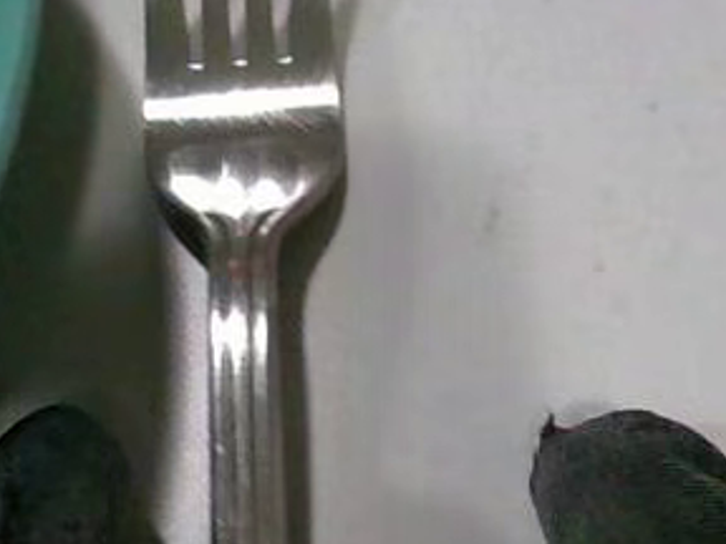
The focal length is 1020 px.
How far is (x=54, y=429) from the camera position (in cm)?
9.2

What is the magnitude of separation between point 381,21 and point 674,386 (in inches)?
2.25

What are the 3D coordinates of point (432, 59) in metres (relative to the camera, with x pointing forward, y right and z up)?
(0.128, 0.008, 0.025)

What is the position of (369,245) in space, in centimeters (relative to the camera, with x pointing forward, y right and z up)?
(11.6, 0.0, 0.3)

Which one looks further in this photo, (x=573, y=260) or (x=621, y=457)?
(x=573, y=260)

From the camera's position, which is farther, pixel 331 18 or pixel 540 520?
pixel 331 18

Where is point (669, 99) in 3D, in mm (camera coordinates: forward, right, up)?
(126, 35, 20)

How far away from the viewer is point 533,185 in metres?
0.120

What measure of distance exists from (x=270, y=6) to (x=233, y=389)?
0.052m

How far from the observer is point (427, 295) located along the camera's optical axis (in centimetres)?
11.3

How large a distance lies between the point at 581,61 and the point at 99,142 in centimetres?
5.8

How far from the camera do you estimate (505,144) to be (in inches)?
4.83

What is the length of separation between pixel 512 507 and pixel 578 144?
4.5cm

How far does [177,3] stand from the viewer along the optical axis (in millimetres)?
125

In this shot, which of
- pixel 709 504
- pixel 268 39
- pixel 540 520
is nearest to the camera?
pixel 709 504

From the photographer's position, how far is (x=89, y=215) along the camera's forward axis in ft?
0.384

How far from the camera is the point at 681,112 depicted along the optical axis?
0.125 meters

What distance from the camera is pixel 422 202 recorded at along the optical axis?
0.119 metres

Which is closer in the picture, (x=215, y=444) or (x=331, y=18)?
(x=215, y=444)

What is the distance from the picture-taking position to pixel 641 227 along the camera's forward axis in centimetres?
11.8

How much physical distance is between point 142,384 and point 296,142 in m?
0.032

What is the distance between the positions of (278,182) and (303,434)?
0.028 m

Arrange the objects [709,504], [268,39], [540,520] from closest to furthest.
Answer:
[709,504] → [540,520] → [268,39]
